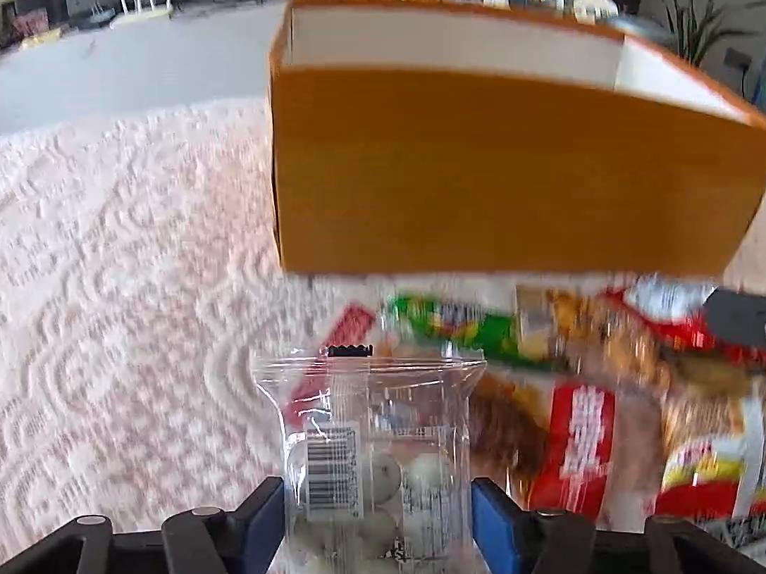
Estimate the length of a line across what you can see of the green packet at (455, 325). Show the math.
Real size ≈ 6.2 cm
Endpoints: (386, 309), (517, 341)
Apparent size = sqrt((517 - 386)^2 + (341 - 309)^2) = 135 px
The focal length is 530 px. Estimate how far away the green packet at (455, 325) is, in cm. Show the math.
Depth = focal length * real size / apparent size = 530 * 6.2 / 135 = 24.3 cm
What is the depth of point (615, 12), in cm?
135.9
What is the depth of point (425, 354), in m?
0.228
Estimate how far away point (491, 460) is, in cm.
19.7
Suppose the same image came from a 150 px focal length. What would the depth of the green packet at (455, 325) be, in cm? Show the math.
Depth = focal length * real size / apparent size = 150 * 6.2 / 135 = 6.9 cm
